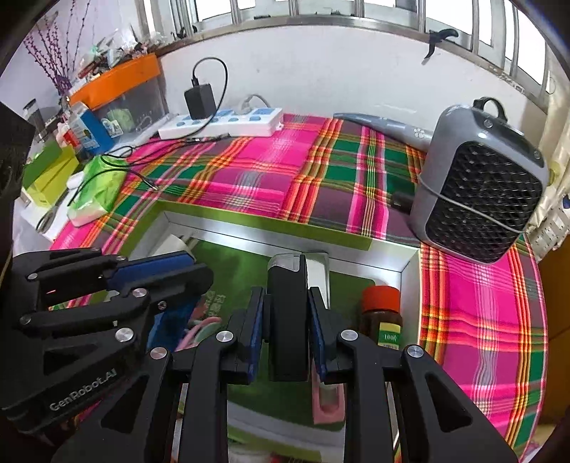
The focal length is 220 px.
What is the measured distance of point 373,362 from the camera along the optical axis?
0.203 feet

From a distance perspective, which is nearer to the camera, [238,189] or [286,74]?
[238,189]

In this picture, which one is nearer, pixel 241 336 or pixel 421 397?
pixel 421 397

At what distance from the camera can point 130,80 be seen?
0.319 meters

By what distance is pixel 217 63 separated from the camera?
15.63 inches

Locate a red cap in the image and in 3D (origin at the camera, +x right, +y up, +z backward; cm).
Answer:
[381, 299], at (6.1, -3.8, -12.4)

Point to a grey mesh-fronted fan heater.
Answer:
[481, 199]

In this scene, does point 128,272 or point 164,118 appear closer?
point 128,272

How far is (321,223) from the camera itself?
20.5cm

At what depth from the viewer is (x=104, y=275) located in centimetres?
9.2

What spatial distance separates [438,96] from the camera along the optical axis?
0.321 meters

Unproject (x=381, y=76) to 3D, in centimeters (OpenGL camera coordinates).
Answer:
(21.2, 35.2, -34.3)

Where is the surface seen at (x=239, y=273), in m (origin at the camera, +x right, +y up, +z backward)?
(-0.036, -0.028, -0.175)

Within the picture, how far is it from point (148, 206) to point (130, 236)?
9.0cm

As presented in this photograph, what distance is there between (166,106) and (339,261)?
0.676 metres

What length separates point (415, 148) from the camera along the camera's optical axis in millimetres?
282

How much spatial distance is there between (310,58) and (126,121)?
0.471 meters

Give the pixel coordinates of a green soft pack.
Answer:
(94,194)

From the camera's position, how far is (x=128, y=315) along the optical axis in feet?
0.226

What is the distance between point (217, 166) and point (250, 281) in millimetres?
178
